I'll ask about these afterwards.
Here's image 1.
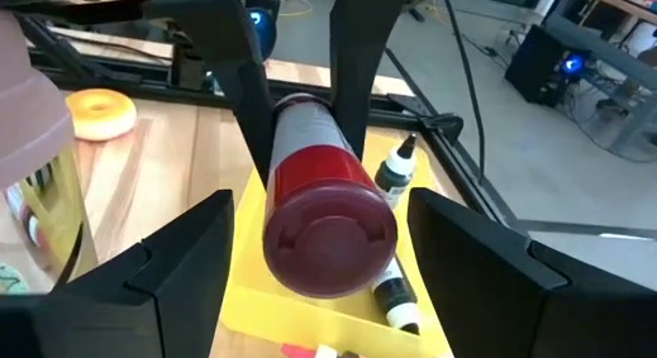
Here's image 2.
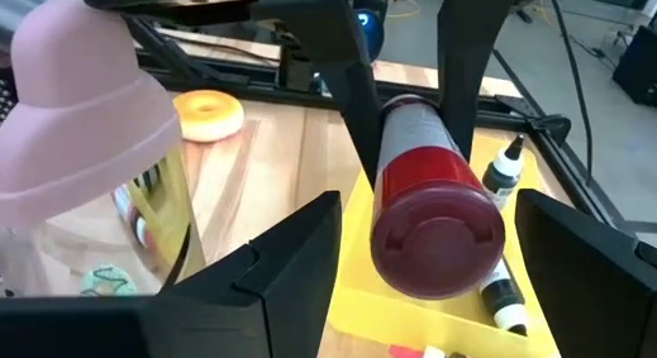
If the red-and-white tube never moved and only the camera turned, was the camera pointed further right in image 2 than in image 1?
no

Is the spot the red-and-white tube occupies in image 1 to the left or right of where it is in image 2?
left

